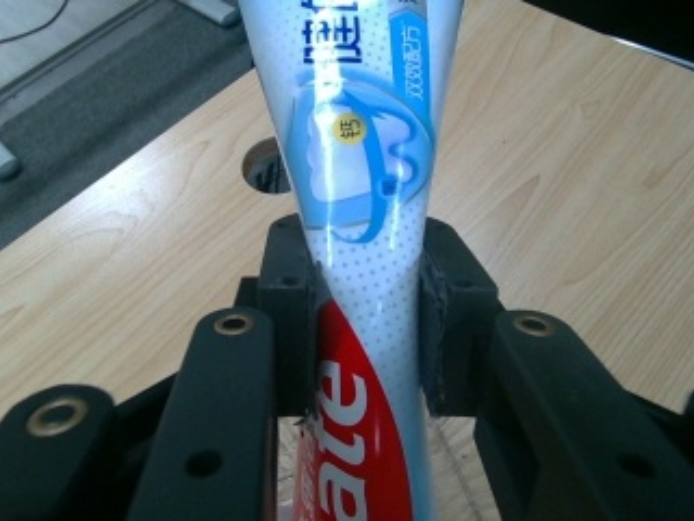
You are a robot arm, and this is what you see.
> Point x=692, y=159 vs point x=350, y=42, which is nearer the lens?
point x=350, y=42
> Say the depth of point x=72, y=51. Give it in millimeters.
1322
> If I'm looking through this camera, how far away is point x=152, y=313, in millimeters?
257
